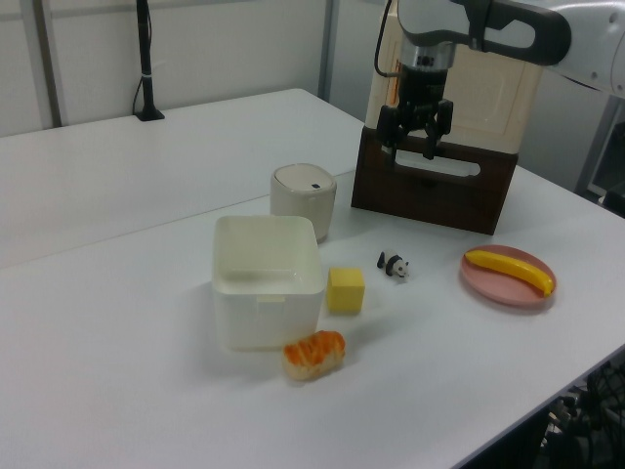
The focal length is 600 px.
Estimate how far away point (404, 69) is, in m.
0.968
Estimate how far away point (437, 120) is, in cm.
105.4
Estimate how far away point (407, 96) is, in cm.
96.6
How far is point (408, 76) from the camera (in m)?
0.965
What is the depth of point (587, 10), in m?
0.660
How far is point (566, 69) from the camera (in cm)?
69.0
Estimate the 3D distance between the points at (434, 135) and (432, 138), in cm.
1.1
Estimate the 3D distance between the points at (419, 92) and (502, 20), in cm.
25.6
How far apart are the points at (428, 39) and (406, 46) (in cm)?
14.2
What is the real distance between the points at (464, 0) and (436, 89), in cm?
22.6
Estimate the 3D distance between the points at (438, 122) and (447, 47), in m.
0.166
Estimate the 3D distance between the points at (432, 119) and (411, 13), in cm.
25.0
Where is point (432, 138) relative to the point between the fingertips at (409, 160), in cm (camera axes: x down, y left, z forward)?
-4.0, -4.0, 0.3
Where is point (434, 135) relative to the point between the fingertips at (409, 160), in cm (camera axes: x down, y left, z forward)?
-4.4, -4.2, -0.7
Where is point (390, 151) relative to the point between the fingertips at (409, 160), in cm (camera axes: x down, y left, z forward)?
-0.9, 4.0, -4.5
